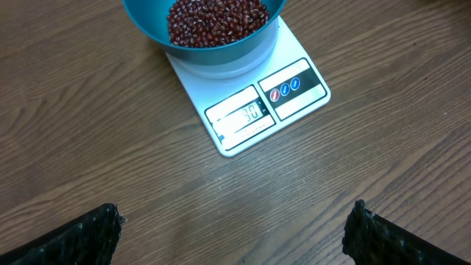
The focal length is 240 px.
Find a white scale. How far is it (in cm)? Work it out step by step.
Location: (252, 94)
Edges: (196, 107), (303, 49)
Span in the image = √((303 - 196)² + (107 - 49)²) = 122 px
Physical span ≈ 15.0 cm
Depth = focal length × physical span / span in the image = 240 × 15.0 / 122 = 29.5 cm
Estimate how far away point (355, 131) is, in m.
0.290
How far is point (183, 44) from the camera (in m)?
0.276
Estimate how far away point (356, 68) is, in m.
0.310
